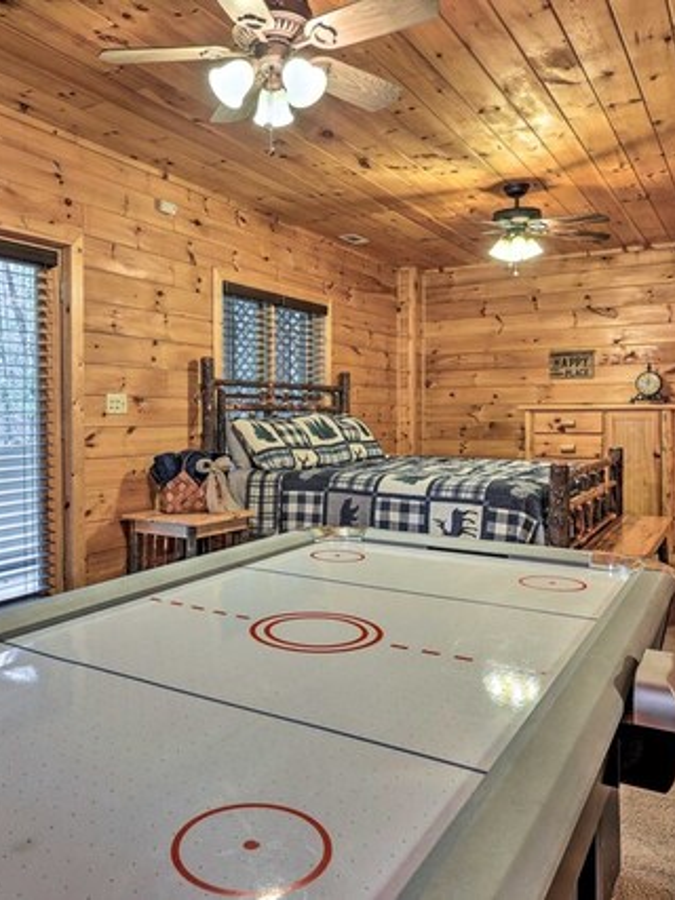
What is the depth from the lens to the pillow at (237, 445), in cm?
425.4
